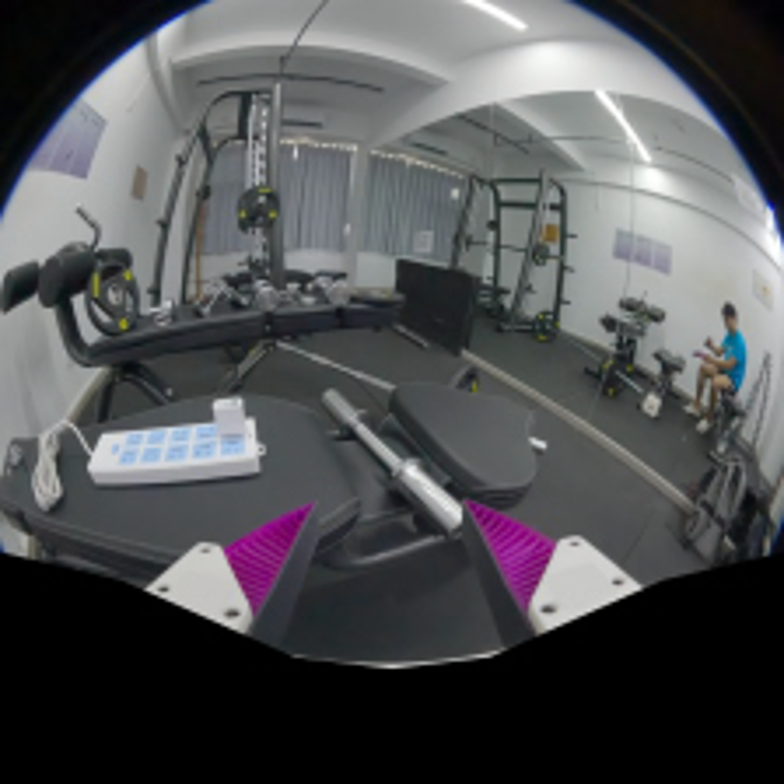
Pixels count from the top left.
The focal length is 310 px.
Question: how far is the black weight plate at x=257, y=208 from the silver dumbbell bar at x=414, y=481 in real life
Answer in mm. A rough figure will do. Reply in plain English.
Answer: Around 2041 millimetres.

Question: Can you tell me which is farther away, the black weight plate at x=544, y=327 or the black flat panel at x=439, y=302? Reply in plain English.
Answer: It's the black weight plate.

